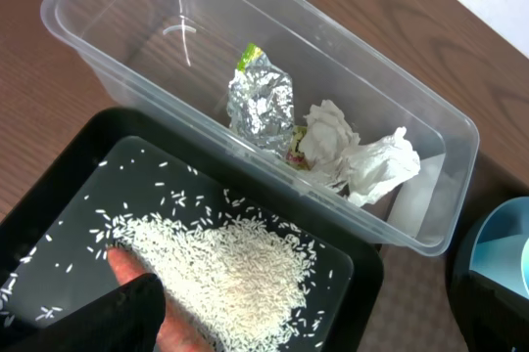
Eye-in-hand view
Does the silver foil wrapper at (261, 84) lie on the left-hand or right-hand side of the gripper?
left

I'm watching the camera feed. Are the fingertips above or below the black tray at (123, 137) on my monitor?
below

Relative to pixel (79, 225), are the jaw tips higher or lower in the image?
lower

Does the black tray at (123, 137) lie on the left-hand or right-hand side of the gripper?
left

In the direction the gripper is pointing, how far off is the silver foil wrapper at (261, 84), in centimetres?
22.1 centimetres

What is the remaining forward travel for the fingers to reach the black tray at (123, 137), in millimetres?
186 millimetres

